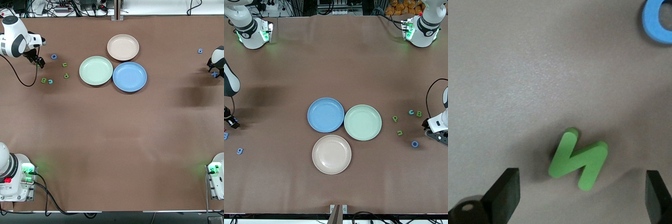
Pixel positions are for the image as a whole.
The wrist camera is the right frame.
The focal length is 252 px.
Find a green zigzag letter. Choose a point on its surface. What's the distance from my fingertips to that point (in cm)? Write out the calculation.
Where the fingertips would meet: at (582, 185), depth ≈ 16.4 cm
Green zigzag letter: at (578, 158), depth ≈ 15.3 cm
Forward = object depth - fingertip depth = 15.3 - 16.4 = -1.1 cm
Right of the fingertips ≈ -0.2 cm
Down from the fingertips ≈ -2.0 cm
Straight-line distance = √(forward² + right² + down²) = √((-1.1)² + (-0.2)² + (-2.0)²) = 2.3 cm
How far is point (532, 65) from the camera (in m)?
0.153
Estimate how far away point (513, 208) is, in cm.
14.3
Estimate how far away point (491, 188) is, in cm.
12.6
